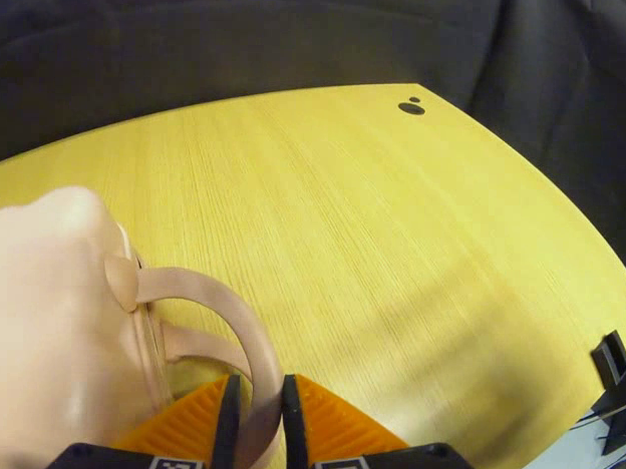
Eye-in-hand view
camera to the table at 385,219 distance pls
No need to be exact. 38 cm
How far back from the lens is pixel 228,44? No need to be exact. 44 cm
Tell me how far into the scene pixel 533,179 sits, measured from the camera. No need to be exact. 49 cm
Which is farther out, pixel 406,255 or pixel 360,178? Pixel 360,178
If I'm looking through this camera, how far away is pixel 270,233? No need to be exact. 35 cm
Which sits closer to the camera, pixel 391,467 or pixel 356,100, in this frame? Pixel 391,467
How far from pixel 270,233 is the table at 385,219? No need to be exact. 14 cm
